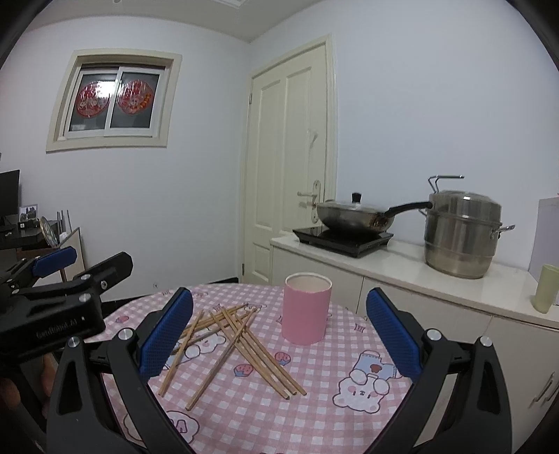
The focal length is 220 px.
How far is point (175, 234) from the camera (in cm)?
157.1
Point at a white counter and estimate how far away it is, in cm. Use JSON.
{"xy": [437, 276], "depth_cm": 46.7}
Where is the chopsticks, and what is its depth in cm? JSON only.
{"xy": [238, 346], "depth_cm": 31.3}
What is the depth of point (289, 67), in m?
1.299
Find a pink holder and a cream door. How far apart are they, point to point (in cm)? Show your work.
Pink holder: pixel (306, 307), depth ≈ 32.2 cm
Cream door: pixel (290, 168), depth ≈ 139.2 cm
Difference in the image plane ≈ 52.0 cm
Depth difference = 139.2 - 32.2 = 107.0 cm
Total distance = √(difference in the image plane² + depth difference²) = √(52.0² + 107.0²) = 119.0 cm
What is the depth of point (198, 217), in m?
1.674
